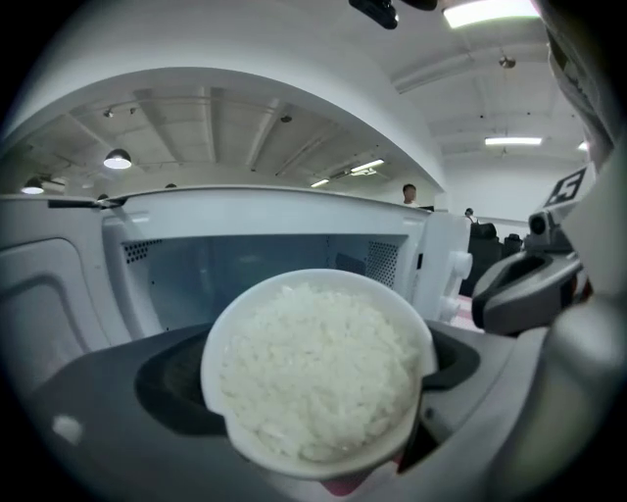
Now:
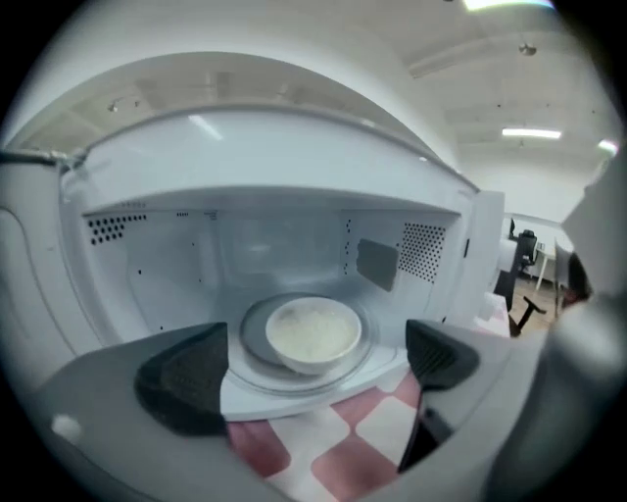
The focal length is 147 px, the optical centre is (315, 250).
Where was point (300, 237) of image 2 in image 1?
[285, 252]
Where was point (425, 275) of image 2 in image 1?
[386, 283]
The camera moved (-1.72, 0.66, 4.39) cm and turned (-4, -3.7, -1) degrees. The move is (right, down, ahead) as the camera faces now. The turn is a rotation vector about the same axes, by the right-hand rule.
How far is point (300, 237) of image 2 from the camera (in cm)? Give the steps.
Same point in image 1: (285, 252)
Lens distortion: small
Corrected for the turn = (285, 252) rotated by (4, 3.7, 1) degrees = (295, 241)
Shift in x = 295 - 300 = -5 px, too small to triangulate
Estimated depth ≈ 32.7 cm
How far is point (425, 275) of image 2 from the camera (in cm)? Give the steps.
Same point in image 1: (386, 283)
Lens distortion: too large to triangulate
Estimated depth ≈ 14.9 cm
